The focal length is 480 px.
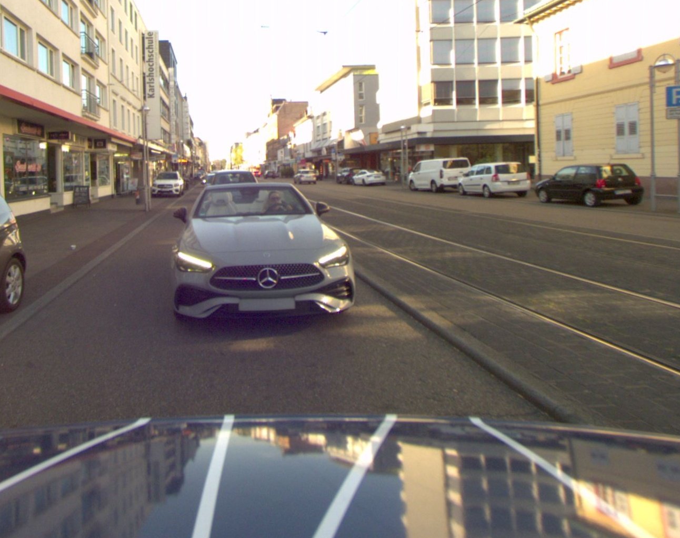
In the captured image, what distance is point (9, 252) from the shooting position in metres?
4.88

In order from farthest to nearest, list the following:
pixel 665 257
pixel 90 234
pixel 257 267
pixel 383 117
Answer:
pixel 383 117 > pixel 90 234 > pixel 665 257 > pixel 257 267

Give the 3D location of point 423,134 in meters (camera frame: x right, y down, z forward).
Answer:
(6.03, -10.23, 37.41)

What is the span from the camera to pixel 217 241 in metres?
5.04

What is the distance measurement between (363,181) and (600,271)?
3521cm

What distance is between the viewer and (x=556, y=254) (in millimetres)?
9389

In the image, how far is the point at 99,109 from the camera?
23.0 metres

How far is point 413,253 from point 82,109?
733 inches

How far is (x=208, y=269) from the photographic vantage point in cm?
439

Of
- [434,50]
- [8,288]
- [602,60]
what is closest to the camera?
[8,288]

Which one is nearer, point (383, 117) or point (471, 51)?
point (471, 51)

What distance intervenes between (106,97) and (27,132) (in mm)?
13453

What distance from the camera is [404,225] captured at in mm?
13254

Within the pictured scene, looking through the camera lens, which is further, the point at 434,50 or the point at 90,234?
the point at 434,50

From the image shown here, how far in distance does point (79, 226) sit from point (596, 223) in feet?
48.4

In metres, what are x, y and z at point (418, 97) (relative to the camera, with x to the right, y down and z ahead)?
(6.12, -13.97, 39.70)

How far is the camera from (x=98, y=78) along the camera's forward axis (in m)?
22.7

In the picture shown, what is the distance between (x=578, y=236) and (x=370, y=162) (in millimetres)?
48686

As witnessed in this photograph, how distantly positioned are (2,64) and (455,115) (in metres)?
33.3

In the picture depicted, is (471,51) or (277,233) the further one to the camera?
(471,51)

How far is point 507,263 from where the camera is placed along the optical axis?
849 centimetres

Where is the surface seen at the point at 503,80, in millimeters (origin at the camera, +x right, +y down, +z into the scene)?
(12238, -14662, 38839)

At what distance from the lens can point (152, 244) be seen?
10793 mm
